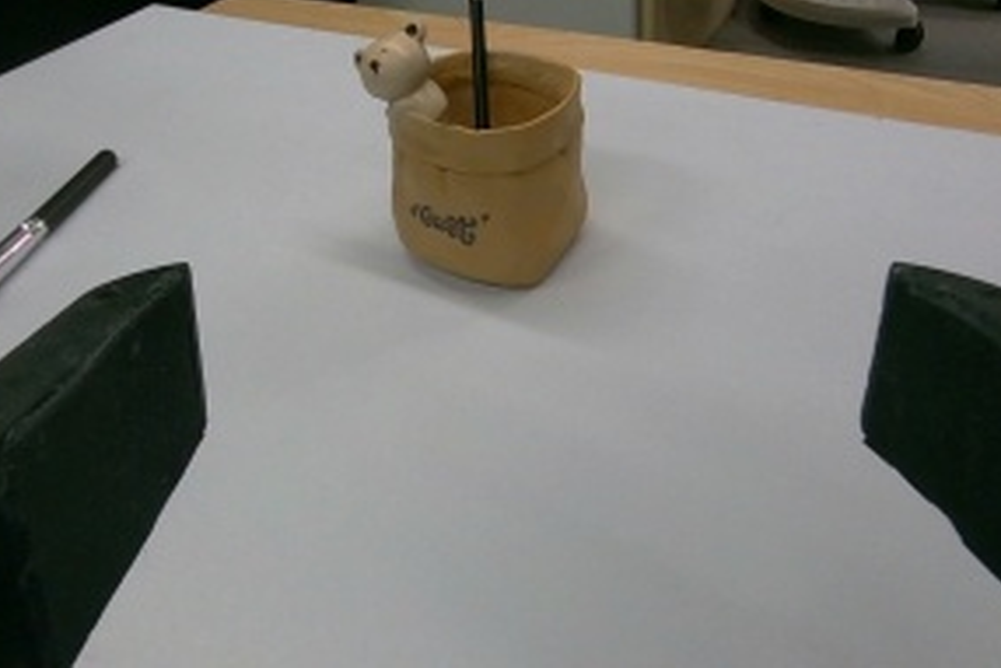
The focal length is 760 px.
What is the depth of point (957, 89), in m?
0.44
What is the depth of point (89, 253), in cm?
38.1
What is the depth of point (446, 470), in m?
0.25
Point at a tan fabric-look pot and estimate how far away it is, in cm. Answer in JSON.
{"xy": [488, 187], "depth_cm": 28.8}
